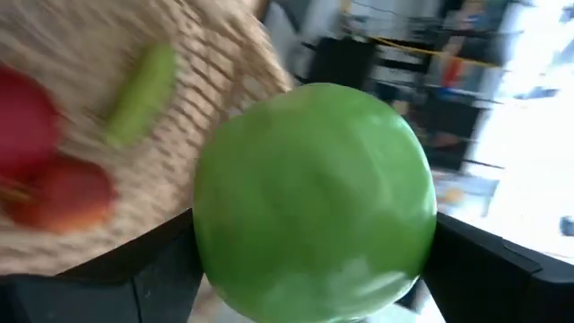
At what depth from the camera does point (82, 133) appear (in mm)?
307

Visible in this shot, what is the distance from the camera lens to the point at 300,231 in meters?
0.078

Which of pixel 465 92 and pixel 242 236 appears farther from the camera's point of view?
pixel 465 92

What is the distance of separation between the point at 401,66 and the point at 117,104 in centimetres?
317.5

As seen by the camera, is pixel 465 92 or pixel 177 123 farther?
pixel 465 92

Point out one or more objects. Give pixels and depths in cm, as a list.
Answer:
- green pod [143, 85]: 30.5 cm
- round green fruit [314, 196]: 7.7 cm

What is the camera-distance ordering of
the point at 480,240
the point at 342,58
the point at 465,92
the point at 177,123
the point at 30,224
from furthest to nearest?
1. the point at 465,92
2. the point at 342,58
3. the point at 177,123
4. the point at 30,224
5. the point at 480,240

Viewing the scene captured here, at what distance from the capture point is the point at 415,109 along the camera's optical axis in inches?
128.97

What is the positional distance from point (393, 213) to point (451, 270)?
2.5cm

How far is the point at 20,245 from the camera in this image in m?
0.284

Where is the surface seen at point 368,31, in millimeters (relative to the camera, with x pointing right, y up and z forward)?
(941, 1492, 3317)

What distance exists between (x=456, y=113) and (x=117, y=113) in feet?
12.069

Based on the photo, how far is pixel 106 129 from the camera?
0.297 metres

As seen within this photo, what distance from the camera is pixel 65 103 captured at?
283 millimetres

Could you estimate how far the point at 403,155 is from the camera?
0.083 metres

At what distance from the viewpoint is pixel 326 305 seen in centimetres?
8.2

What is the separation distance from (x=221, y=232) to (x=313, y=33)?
2.620 m

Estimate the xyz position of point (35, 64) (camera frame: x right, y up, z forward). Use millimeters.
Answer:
(-219, 86, 254)
